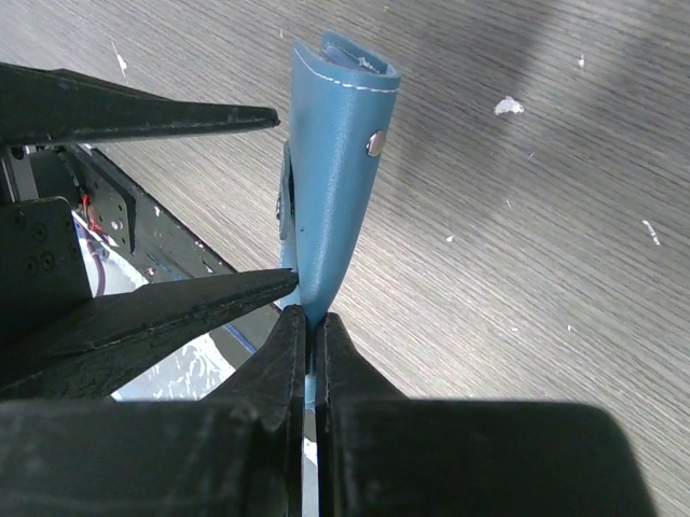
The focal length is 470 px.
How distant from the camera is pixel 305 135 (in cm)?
11.9

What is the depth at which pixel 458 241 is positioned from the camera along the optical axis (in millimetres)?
211

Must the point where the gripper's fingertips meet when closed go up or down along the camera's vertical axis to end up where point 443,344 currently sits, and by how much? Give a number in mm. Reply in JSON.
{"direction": "down", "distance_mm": 27}

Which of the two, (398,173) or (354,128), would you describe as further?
(398,173)

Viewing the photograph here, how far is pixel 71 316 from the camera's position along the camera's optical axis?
5.71 inches

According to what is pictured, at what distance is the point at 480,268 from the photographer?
21.0 centimetres

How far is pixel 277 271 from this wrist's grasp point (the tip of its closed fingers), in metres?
0.022

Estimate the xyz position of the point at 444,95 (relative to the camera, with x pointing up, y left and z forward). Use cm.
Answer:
(6.5, -3.9, 18.6)

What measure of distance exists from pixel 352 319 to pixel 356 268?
1.46 inches

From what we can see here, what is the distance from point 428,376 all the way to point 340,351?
17.4 centimetres

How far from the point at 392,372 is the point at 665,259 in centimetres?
15.7

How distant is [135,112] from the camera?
11.6 centimetres

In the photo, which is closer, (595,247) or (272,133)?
(595,247)

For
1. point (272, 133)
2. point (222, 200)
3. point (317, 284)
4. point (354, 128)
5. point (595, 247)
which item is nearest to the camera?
point (354, 128)

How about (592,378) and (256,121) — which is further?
(592,378)

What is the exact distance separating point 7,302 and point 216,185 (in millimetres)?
196

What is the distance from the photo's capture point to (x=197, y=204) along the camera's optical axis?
13.38 inches

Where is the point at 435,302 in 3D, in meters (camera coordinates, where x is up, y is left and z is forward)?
(-0.022, -0.045, 0.235)

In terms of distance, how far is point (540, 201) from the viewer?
0.180 metres

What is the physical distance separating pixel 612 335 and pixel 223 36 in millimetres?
237

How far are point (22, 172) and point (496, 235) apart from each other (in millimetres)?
179

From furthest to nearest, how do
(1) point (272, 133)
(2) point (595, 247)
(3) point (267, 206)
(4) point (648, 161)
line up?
(3) point (267, 206)
(1) point (272, 133)
(2) point (595, 247)
(4) point (648, 161)

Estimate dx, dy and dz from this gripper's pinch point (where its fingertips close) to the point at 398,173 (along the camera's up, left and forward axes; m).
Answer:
(0.056, -0.034, 0.067)

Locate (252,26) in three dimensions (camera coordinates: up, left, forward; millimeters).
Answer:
(118, 47, 233)

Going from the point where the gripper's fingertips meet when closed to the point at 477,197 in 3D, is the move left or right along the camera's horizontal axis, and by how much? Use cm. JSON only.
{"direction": "right", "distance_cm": 6.5}

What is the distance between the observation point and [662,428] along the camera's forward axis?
188 millimetres

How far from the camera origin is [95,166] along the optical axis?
417 mm
